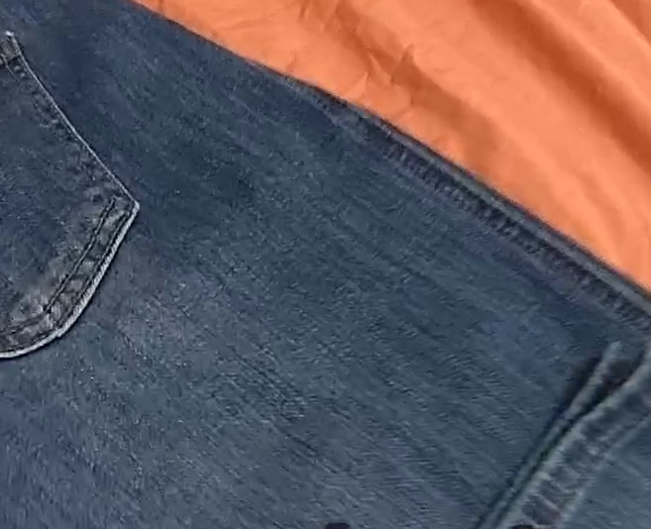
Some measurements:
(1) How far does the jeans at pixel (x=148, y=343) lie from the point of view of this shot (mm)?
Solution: 213 mm
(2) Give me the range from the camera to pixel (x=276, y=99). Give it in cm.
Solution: 28.0 cm
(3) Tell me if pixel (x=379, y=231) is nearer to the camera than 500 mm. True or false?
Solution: true
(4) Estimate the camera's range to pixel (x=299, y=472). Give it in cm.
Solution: 19.2 cm
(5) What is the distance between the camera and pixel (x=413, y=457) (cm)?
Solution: 19.8 cm
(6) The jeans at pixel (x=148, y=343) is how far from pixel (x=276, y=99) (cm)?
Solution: 11.4 cm
